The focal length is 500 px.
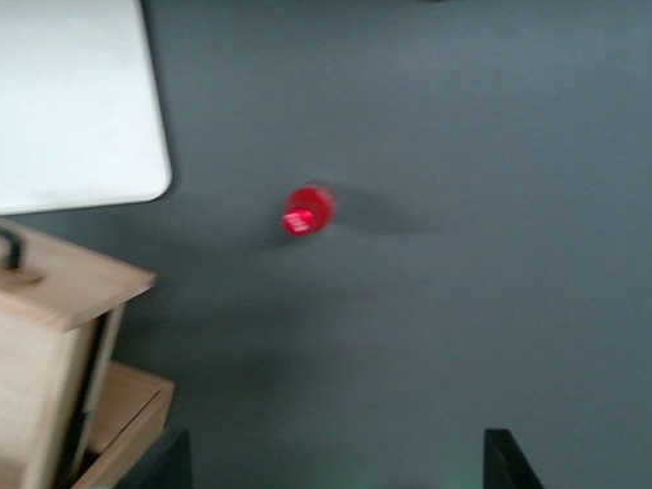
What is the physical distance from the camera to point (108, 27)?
63.9cm

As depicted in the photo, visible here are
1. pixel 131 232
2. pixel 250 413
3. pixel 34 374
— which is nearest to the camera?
pixel 34 374

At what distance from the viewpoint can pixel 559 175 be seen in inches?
25.06

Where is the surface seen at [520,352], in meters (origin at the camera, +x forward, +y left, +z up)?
(0.693, -0.281, -0.156)

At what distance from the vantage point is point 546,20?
1.965 feet

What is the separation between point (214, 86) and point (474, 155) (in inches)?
13.50

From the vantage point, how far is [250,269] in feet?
2.286

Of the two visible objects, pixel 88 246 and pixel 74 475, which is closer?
pixel 74 475

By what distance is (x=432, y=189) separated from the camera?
0.654 meters

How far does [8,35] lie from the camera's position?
64.9 centimetres

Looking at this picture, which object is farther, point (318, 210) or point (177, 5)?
point (177, 5)

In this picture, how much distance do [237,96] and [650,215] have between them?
566 millimetres

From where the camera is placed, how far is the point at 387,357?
70.9 centimetres

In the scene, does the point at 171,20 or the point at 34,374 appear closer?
the point at 34,374

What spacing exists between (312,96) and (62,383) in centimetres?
42.3

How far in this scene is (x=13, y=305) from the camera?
1.296ft

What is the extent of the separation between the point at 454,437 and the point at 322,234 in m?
0.369

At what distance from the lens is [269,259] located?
691 mm

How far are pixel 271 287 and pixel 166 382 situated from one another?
0.714ft

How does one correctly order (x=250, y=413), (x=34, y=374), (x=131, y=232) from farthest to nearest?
(x=250, y=413), (x=131, y=232), (x=34, y=374)

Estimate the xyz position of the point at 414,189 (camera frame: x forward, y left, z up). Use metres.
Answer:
(0.655, -0.117, 0.072)

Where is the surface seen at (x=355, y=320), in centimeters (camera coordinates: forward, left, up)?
(70.0, -4.2, -10.7)

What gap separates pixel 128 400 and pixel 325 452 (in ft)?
0.963
